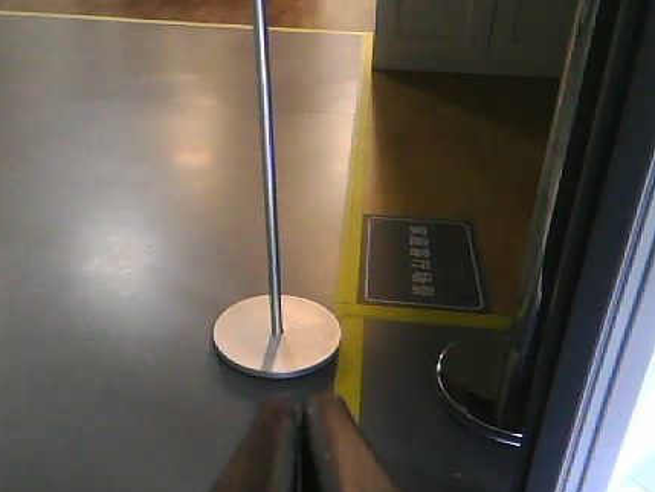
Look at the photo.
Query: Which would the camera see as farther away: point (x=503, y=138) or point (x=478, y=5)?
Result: point (x=478, y=5)
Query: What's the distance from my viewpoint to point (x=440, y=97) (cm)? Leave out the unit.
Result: 300
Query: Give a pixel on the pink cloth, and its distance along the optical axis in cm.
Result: no pink cloth in this image
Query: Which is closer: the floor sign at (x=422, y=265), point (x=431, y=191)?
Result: floor sign at (x=422, y=265)
